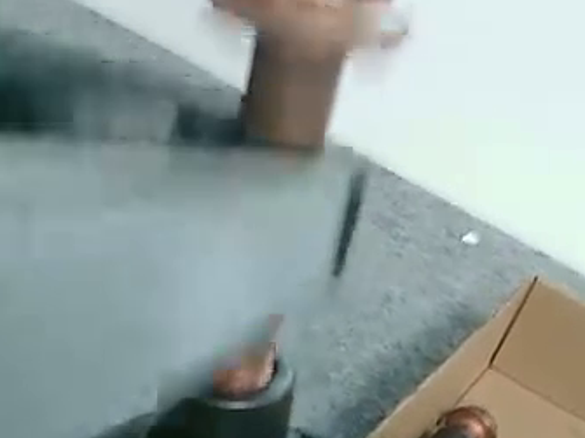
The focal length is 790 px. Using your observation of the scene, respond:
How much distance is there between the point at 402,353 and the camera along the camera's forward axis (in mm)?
354

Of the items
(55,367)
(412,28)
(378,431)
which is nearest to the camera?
(55,367)

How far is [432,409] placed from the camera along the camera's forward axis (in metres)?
0.290

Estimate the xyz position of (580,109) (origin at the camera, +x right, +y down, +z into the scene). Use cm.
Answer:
(15.9, -6.0, 45.0)

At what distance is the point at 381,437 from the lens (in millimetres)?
237

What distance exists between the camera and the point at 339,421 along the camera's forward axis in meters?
0.304

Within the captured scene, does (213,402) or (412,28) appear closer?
(213,402)

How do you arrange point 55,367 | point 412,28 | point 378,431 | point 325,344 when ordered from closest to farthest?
point 55,367
point 378,431
point 325,344
point 412,28

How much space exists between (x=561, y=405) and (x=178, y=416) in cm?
28.8

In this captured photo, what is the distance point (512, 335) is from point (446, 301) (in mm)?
60

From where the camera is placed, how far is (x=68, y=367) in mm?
75

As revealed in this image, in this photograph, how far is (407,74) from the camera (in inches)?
19.71

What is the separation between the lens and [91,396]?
0.250ft

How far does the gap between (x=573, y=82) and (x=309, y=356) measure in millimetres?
228

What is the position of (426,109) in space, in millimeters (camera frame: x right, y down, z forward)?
(83, -68, 500)

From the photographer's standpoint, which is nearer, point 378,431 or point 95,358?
point 95,358

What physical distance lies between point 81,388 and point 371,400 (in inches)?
10.15

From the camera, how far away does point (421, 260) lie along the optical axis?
0.432 metres

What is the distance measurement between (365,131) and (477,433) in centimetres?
27.3

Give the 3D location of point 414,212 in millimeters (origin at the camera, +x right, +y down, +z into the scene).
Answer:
(74, -4, 481)

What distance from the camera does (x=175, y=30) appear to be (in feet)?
1.956
